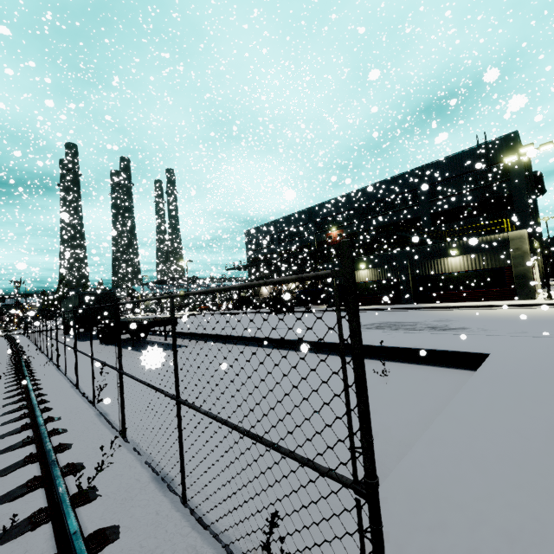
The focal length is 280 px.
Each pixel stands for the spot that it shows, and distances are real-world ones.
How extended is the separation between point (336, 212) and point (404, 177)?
32.3ft

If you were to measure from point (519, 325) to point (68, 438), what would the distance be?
14.9 metres

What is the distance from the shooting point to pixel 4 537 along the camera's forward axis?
241 cm

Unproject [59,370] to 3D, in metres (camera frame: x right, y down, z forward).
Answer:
(-7.69, 3.29, 9.78)

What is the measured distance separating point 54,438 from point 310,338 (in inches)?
330

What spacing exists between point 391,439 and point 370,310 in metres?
20.8

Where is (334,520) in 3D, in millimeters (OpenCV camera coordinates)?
(501, 2120, 2410)

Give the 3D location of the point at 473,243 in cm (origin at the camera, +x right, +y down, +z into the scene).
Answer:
(432, -73, 610)

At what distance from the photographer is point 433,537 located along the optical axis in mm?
2018

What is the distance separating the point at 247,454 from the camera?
3.56 metres

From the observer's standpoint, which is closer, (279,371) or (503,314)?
(279,371)

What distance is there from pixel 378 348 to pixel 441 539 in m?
7.08

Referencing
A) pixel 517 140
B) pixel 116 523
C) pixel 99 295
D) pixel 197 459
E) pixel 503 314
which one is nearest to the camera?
pixel 116 523

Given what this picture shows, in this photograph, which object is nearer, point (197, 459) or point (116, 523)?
point (116, 523)

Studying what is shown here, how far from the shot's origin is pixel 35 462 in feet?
11.9

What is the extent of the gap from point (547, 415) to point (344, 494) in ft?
9.63

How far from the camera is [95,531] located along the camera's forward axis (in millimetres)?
2260

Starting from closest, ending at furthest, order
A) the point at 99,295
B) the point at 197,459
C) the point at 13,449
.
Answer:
the point at 197,459 → the point at 13,449 → the point at 99,295

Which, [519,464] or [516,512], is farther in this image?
[519,464]

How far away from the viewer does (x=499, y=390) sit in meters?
4.48

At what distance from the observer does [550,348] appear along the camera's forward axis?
668 centimetres

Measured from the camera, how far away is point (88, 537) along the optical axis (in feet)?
7.45

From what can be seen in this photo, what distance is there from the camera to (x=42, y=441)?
12.3 feet
